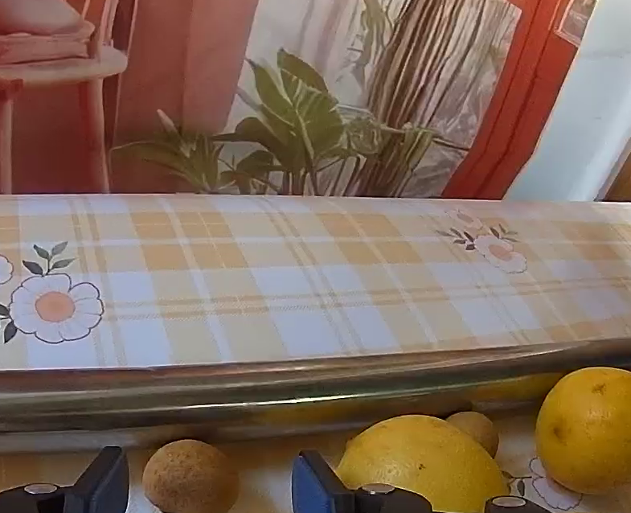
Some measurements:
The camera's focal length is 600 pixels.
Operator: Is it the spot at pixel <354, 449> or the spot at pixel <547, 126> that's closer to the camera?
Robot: the spot at pixel <354, 449>
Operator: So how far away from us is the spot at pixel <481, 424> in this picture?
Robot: 22.3cm
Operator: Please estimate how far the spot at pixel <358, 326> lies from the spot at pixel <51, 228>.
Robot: 15.3cm
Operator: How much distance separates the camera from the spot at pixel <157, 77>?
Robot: 55.7cm
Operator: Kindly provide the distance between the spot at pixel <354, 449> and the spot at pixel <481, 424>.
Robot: 7.4cm
